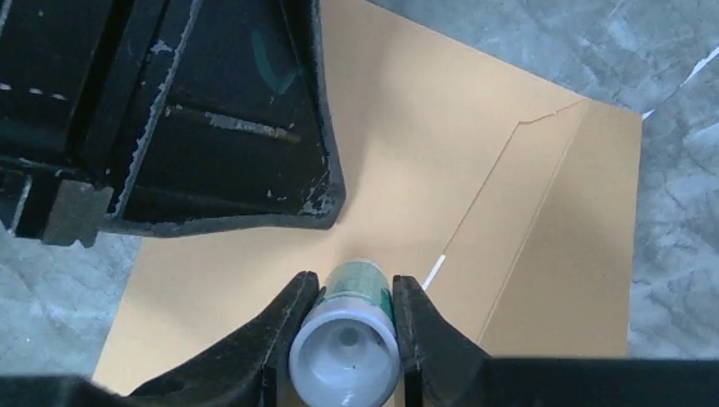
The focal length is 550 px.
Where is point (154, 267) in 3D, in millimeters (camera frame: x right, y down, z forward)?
(-65, 20, 175)

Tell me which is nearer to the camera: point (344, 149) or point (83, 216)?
point (83, 216)

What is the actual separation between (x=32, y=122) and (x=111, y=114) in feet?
0.047

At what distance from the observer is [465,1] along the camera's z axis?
0.164 meters

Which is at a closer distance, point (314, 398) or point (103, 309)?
point (314, 398)

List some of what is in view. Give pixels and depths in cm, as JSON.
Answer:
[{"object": "glue stick", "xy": [345, 353], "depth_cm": 11.3}, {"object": "envelope", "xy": [442, 208], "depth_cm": 16.9}]

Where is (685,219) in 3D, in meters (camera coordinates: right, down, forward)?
(0.102, 0.005, 0.166)

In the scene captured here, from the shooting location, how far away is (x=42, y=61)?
70mm

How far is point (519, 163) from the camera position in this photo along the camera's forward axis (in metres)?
0.166

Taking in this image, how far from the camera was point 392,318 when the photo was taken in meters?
0.117

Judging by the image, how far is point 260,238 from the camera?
17.2 cm

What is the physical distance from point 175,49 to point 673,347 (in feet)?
0.556

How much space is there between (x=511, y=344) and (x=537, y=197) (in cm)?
4.8

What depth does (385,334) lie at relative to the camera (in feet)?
0.350

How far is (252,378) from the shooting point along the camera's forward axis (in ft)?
0.255

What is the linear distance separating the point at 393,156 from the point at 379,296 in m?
0.055

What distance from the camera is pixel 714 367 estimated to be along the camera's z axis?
33mm

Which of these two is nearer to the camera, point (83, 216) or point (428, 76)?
point (83, 216)
